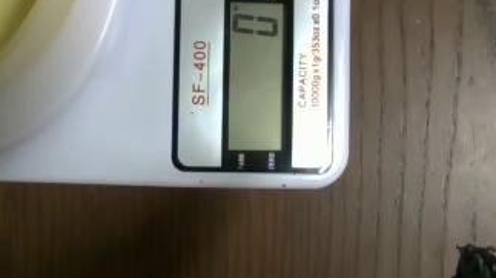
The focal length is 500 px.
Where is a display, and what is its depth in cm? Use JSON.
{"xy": [255, 17], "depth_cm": 17.6}
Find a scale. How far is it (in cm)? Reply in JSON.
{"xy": [183, 89], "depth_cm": 17.4}
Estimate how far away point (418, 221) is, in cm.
18.6
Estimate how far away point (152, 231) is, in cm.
19.1
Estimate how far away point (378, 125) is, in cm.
18.9
